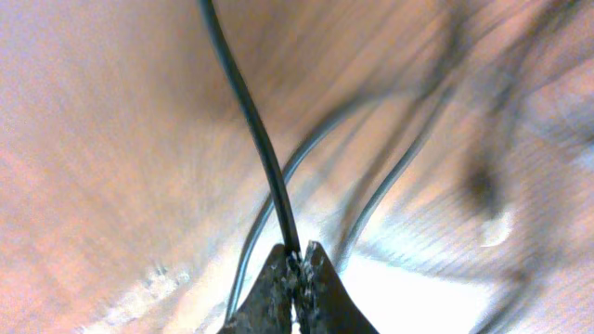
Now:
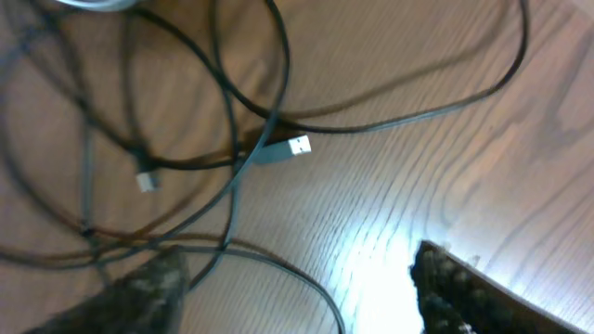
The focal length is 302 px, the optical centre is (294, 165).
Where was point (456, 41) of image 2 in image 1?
out of view
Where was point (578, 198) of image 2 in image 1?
out of view
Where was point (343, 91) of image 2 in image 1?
out of view
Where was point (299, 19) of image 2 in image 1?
out of view
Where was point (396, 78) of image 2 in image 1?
out of view
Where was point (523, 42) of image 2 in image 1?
out of view
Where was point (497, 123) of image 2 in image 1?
out of view
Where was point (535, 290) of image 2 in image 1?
out of view
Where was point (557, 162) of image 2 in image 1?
out of view
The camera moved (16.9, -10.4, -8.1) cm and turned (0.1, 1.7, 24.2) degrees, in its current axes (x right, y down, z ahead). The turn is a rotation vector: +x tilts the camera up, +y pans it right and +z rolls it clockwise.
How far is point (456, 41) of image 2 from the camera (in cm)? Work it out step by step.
Match in image 1: out of view, so can't triangulate
Estimated depth ≈ 22.0 cm
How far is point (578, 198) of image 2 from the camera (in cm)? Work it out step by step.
Match in image 1: out of view, so can't triangulate
Estimated depth ≈ 24.7 cm
